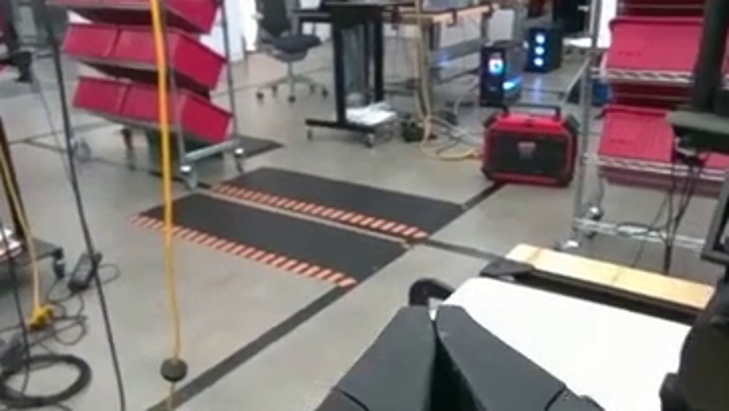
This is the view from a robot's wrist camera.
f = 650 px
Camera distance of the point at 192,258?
Roughly 2.95m from the viewpoint.

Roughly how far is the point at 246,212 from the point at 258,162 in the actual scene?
I'd say 0.81m.

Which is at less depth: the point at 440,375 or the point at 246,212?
Going with the point at 440,375.

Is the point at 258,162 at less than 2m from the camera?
Nope

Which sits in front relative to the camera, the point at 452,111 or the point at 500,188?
The point at 500,188, by the look of it.

